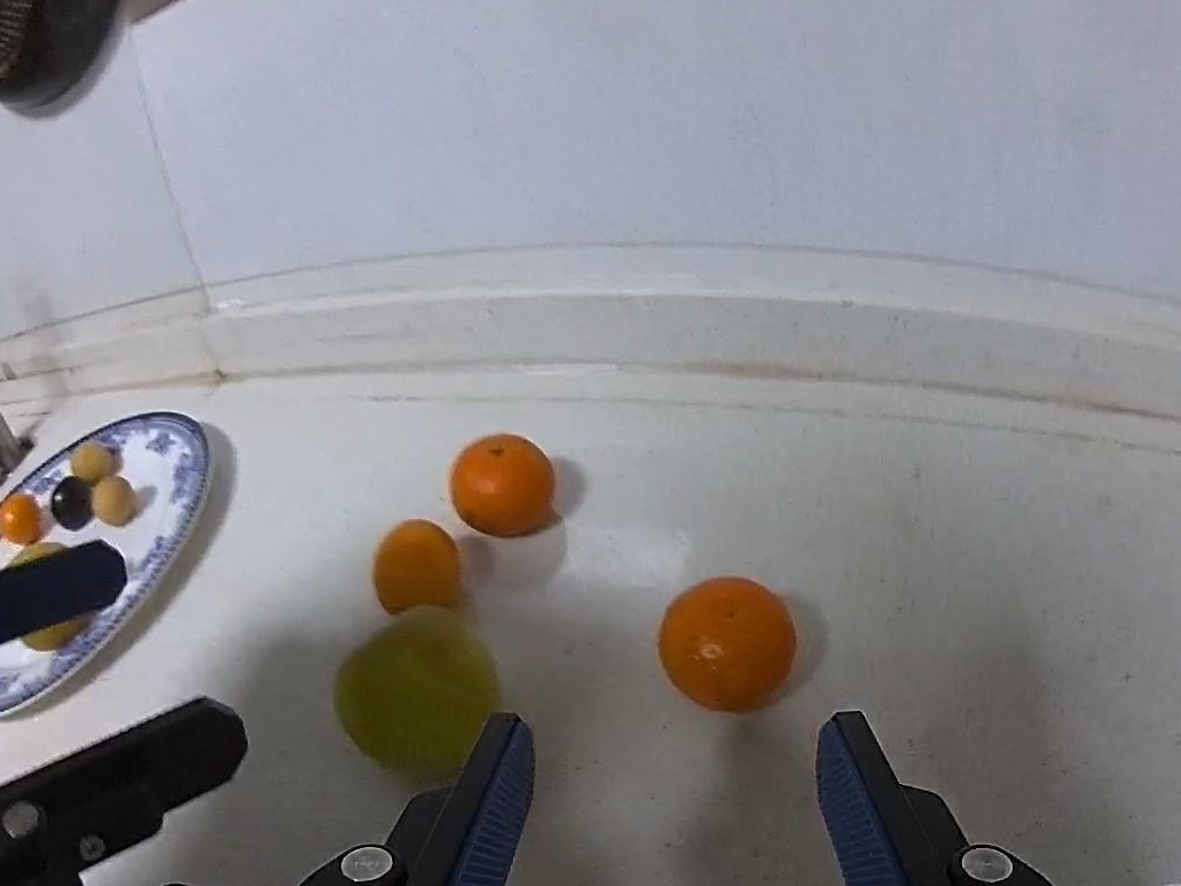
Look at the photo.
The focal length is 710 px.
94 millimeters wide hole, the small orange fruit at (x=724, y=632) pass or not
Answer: yes
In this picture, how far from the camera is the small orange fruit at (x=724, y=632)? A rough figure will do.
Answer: 195 millimeters
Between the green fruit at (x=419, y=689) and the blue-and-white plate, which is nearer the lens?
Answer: the green fruit
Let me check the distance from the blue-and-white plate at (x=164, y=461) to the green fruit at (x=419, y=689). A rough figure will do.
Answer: 271 millimeters
